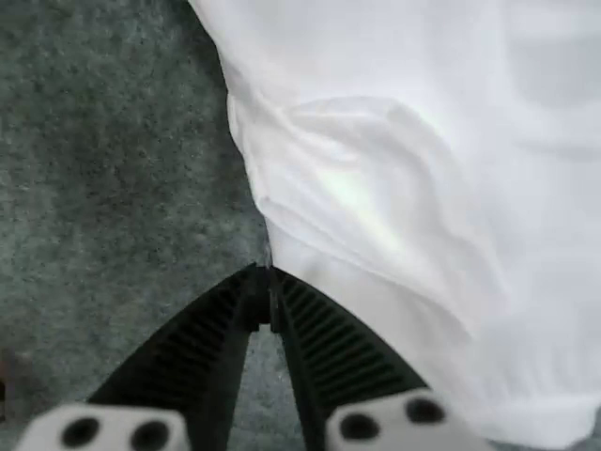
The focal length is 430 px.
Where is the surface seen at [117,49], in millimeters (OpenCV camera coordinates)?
(-60, -58, 146)

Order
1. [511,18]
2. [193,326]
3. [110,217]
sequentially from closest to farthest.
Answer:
[193,326] < [511,18] < [110,217]

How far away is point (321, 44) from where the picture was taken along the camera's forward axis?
0.441 feet

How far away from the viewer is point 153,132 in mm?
159

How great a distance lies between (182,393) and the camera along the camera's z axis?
8.4 centimetres

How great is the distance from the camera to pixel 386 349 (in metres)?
0.096

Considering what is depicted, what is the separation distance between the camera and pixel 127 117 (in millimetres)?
157

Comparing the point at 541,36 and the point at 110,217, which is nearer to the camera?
the point at 541,36

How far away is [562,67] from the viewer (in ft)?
0.441

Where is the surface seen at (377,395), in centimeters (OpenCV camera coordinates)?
(1.6, 3.5, 8.5)

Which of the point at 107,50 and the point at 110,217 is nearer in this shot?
the point at 107,50

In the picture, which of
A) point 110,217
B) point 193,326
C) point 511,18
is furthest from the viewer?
point 110,217

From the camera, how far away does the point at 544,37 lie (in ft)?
0.430

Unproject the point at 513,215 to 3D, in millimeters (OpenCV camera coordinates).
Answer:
(77, -2, 152)

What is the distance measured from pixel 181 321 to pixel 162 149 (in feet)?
0.262

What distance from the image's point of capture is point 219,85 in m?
0.148

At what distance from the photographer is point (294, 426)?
23.8 centimetres

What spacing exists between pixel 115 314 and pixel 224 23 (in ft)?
0.479

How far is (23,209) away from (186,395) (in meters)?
0.141

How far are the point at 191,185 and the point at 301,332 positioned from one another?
87 millimetres

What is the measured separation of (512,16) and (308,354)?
0.116 metres

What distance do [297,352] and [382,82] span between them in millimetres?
88
